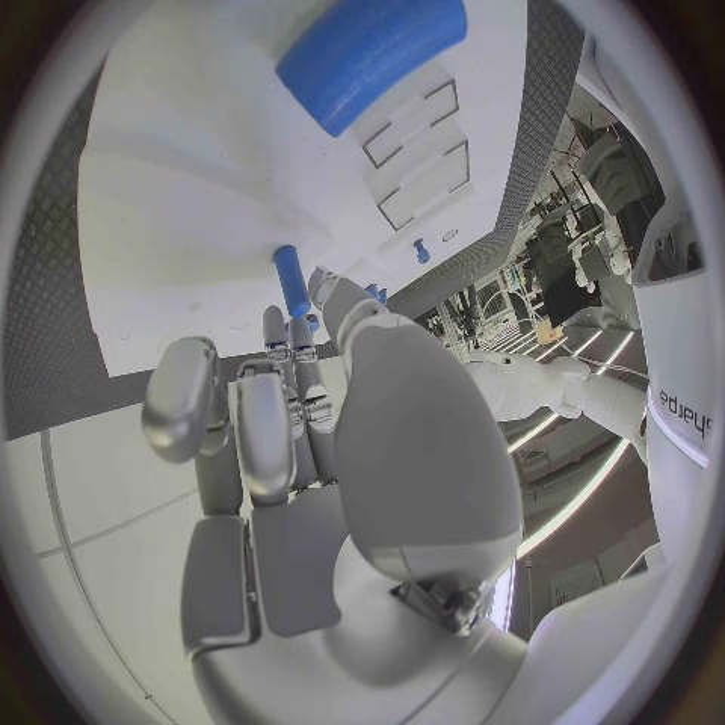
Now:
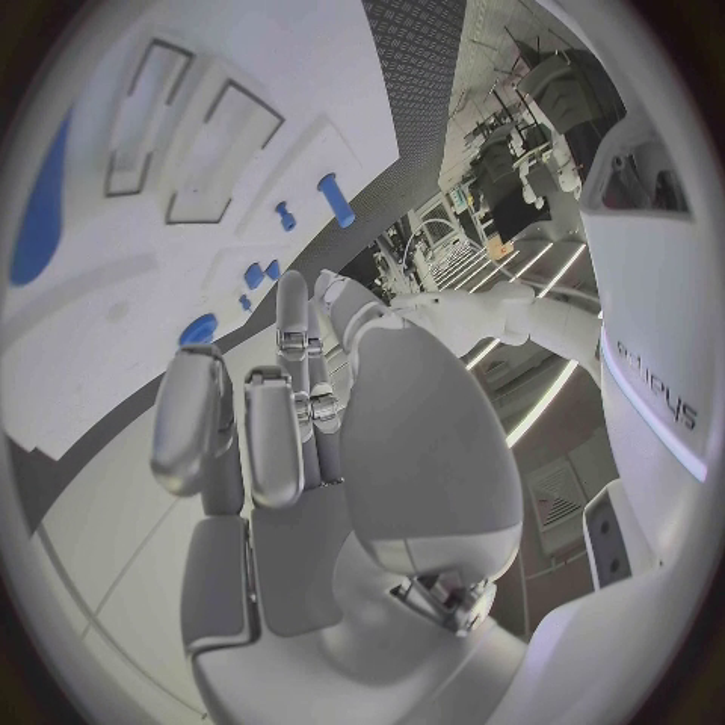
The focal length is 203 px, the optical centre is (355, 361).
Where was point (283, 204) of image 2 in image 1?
[420, 241]
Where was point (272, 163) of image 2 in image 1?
[435, 204]
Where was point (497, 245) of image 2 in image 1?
[546, 329]
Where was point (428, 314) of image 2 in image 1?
[501, 374]
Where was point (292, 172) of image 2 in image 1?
[439, 217]
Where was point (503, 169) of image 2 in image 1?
[558, 251]
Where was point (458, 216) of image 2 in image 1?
[510, 295]
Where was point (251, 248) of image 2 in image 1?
[380, 268]
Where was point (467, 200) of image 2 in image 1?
[520, 280]
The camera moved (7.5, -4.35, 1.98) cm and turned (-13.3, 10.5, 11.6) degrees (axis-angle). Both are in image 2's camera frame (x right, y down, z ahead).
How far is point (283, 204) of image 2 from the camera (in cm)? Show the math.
In image 1: (420, 241)
Lens distortion: too large to triangulate
Depth ≈ 15.5 cm
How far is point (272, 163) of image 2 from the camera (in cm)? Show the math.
In image 1: (435, 204)
Lens distortion: too large to triangulate
Depth ≈ 10.8 cm
